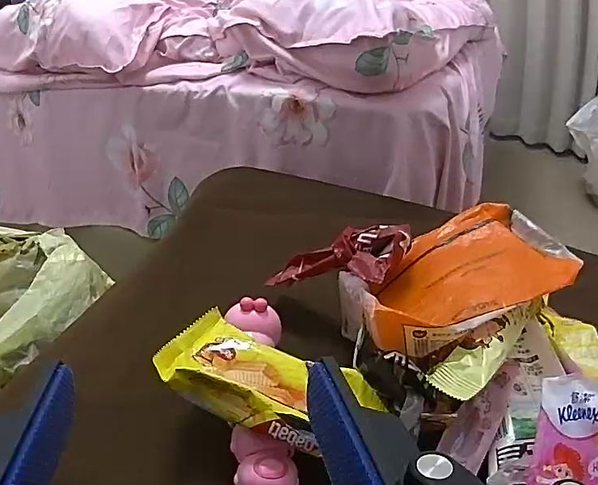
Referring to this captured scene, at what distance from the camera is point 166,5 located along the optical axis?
0.797 metres

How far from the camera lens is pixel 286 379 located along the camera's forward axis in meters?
0.264

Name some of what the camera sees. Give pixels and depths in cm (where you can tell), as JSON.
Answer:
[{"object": "orange bag", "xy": [473, 273], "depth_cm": 28.5}, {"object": "Kleenex pack", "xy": [581, 442], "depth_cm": 22.4}, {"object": "red wrapper", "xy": [339, 252], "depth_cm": 33.2}, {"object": "yellow snack wrapper", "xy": [238, 378]}, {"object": "pink toy", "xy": [263, 462], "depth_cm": 22.9}]

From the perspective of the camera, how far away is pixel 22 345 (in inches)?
12.64

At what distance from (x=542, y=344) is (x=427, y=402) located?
4.76 inches

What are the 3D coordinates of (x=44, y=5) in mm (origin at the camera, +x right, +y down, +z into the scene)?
(-434, -434, 737)

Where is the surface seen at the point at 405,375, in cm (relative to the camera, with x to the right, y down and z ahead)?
(5.8, 6.9, 25.6)

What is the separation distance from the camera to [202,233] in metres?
0.442

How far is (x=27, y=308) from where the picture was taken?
344 millimetres

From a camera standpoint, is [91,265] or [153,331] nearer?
[153,331]

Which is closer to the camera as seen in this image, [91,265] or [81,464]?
[81,464]

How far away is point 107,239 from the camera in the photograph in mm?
906

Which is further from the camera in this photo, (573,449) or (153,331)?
(153,331)

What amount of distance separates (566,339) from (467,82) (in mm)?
494

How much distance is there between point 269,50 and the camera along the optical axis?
64.6 cm

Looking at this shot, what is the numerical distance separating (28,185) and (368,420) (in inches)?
41.05

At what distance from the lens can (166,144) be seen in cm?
73.8

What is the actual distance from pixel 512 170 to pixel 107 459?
78.03 inches
